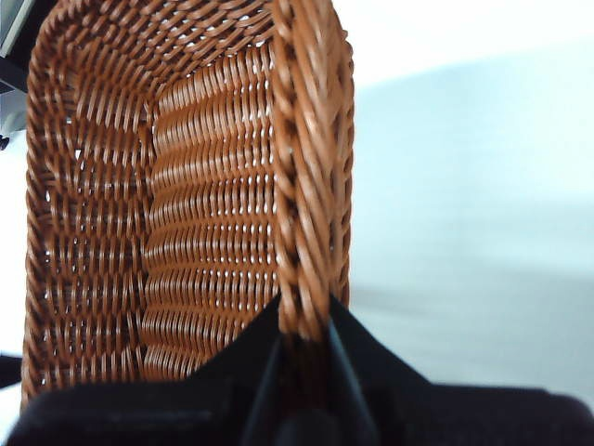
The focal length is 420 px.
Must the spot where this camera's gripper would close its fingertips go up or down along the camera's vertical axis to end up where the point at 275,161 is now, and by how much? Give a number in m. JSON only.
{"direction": "up", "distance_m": 0.046}

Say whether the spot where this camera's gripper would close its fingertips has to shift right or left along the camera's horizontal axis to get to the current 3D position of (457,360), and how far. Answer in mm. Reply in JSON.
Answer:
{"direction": "right", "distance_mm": 94}

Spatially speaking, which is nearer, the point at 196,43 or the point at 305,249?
the point at 305,249

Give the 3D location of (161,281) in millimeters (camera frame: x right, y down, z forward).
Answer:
(-81, 33, 237)

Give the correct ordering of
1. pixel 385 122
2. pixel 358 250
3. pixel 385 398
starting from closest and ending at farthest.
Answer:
pixel 385 398, pixel 358 250, pixel 385 122

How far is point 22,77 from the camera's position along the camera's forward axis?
50.3 cm

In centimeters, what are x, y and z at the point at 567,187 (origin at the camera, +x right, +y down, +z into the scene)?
(16.5, -2.2, 26.3)

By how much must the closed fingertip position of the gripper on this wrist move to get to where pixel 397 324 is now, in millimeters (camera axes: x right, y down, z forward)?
(63, 41, 164)

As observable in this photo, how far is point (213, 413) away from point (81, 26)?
0.755ft

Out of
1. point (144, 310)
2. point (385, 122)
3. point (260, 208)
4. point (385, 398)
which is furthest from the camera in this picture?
point (385, 122)

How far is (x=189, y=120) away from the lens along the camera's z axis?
0.772 ft

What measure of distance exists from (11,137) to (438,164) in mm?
811

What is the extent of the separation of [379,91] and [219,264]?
0.234 metres

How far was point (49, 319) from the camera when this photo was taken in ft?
0.701

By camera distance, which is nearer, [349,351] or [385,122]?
[349,351]

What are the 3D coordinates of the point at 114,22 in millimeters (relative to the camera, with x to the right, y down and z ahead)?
(-96, -101, 214)

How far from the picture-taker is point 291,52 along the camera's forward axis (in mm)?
114

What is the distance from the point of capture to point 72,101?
9.17 inches

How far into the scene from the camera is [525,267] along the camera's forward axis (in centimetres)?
26.0

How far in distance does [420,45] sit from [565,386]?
279 mm

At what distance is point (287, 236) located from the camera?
108mm

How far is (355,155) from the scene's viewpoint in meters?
0.354

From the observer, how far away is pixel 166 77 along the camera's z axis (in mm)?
243

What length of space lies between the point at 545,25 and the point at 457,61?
6.4 centimetres

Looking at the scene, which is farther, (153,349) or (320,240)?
(153,349)

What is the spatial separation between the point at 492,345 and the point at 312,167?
20.4 cm

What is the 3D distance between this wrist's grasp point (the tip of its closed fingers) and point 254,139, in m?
0.110
